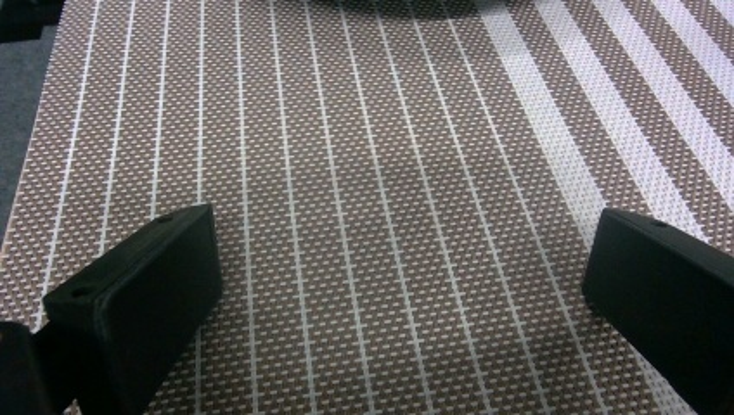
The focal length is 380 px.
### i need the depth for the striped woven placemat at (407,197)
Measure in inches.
4.2

